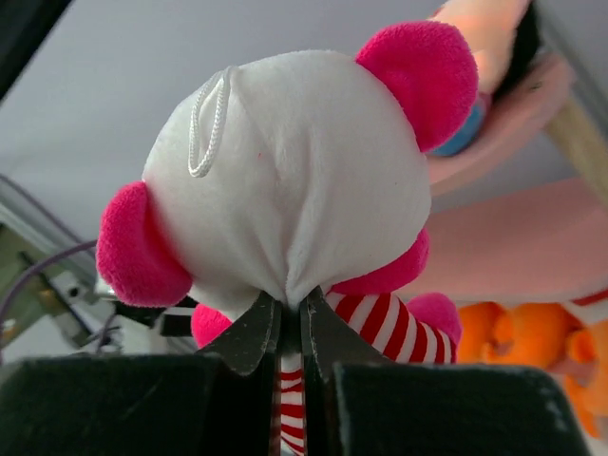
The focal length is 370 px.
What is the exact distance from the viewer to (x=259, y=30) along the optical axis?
0.646 m

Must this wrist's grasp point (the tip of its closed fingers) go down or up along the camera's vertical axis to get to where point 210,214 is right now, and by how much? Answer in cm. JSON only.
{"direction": "up", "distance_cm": 2.5}

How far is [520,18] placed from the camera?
30.8cm

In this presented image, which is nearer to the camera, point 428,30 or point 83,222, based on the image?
point 428,30

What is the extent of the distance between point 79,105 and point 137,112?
125mm

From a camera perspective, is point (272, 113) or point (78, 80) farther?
point (78, 80)

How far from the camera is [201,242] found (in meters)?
0.117

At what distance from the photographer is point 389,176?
4.56 inches

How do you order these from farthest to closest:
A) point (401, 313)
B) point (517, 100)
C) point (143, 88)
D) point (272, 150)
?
1. point (143, 88)
2. point (517, 100)
3. point (401, 313)
4. point (272, 150)

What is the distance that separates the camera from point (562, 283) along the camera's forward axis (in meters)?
0.362

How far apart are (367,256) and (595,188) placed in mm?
331

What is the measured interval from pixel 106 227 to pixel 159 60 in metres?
0.687

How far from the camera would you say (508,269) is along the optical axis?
0.430 metres

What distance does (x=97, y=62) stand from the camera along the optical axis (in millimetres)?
700

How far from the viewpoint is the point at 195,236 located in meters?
0.117

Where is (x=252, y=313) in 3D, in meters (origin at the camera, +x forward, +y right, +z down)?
(0.101, -0.014, 0.022)

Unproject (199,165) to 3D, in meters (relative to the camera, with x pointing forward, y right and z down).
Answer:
(0.111, -0.031, -0.019)

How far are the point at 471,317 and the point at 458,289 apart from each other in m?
0.129

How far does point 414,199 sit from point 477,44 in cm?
26.3

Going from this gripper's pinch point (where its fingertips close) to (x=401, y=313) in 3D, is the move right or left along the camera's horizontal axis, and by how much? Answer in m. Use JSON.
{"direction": "right", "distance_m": 0.046}

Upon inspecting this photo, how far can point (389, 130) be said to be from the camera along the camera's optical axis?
115 mm

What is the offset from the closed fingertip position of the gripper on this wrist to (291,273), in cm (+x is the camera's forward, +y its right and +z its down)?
(-3.6, 0.0, -0.7)

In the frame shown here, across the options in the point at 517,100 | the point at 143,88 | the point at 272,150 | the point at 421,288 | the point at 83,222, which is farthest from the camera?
the point at 83,222

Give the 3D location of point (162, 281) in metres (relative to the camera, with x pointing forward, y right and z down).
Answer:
(0.120, -0.046, 0.016)

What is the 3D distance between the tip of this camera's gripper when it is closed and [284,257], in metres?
0.038

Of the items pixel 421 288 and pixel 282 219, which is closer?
pixel 282 219

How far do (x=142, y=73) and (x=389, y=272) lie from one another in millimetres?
728
